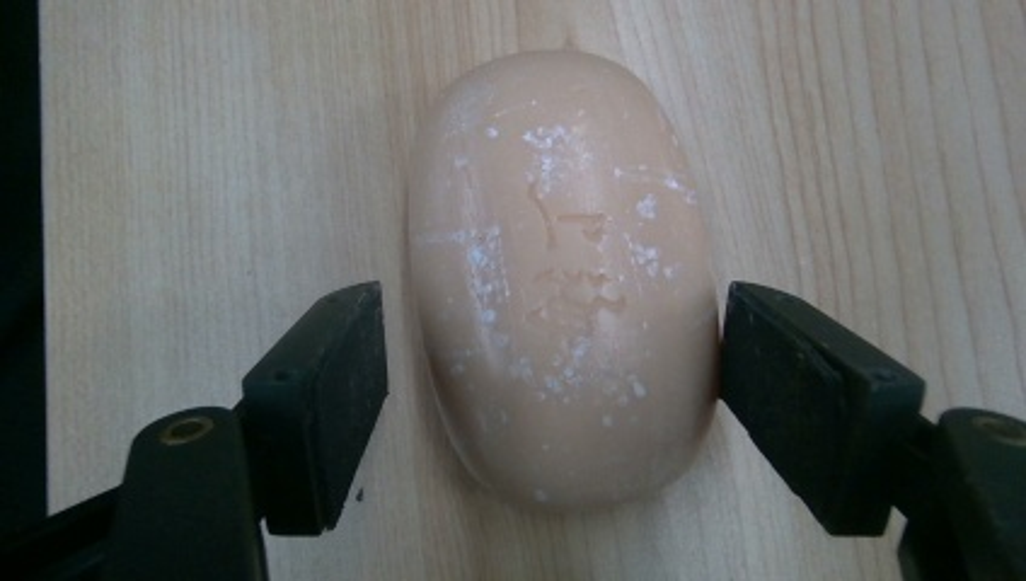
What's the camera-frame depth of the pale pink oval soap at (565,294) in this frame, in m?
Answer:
0.078 m
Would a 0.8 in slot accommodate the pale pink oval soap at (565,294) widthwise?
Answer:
no
